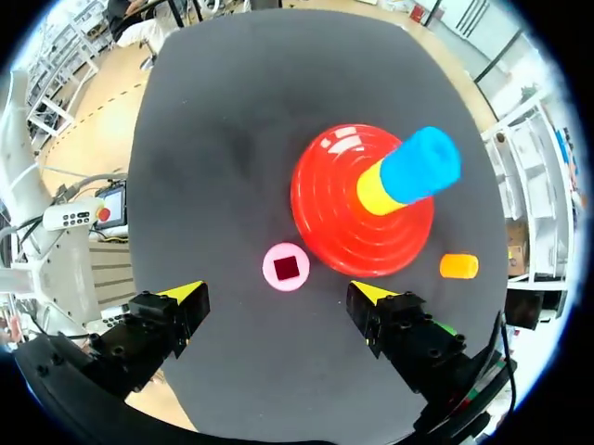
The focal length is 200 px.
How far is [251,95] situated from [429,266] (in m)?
0.319

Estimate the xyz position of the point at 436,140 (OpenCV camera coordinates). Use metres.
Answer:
(0.093, -0.047, 0.088)

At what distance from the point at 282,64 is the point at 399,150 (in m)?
0.231

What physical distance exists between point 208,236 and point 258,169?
0.293 feet

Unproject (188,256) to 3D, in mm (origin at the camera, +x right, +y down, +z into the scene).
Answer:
(-104, 43, 190)

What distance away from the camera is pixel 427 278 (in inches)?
7.61

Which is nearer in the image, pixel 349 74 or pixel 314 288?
pixel 314 288

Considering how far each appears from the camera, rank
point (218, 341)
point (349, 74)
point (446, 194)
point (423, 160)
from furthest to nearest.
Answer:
point (349, 74) > point (446, 194) > point (218, 341) > point (423, 160)

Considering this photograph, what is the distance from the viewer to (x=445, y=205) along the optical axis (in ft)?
0.680

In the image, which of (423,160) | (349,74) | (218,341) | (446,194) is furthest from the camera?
(349,74)

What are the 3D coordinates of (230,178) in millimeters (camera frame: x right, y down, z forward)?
(-59, -41, 202)

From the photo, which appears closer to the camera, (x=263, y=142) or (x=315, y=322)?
(x=315, y=322)

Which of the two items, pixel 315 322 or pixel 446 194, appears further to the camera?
pixel 446 194

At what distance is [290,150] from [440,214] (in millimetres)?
215

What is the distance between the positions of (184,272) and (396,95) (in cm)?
38.5

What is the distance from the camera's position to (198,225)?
19.5cm

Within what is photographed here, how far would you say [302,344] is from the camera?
18.1 cm

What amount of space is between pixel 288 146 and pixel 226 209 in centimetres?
9.6

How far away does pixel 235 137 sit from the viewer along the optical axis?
209 mm

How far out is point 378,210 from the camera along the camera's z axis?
16.9cm

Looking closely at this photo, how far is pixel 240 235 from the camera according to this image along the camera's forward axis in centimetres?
19.5

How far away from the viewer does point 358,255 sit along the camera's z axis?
0.173 m

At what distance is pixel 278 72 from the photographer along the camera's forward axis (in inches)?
8.90
